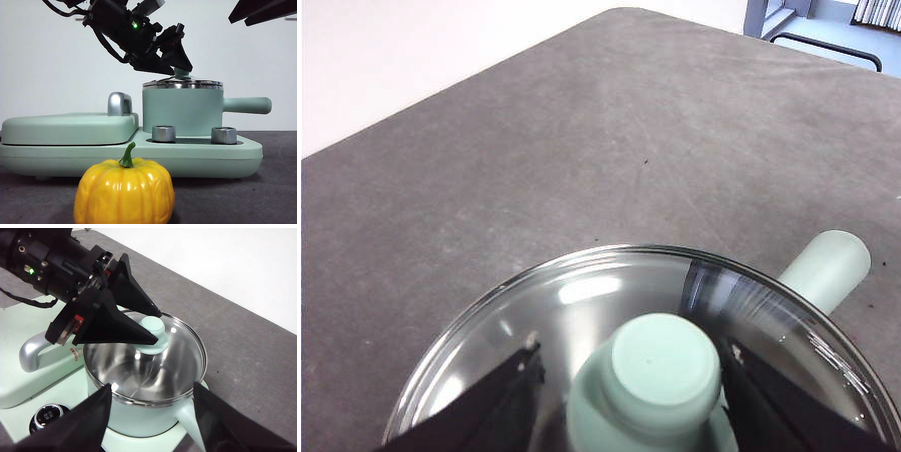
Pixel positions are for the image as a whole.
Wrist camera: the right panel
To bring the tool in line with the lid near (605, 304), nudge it left.
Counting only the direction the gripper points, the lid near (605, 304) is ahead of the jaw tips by 6 cm.
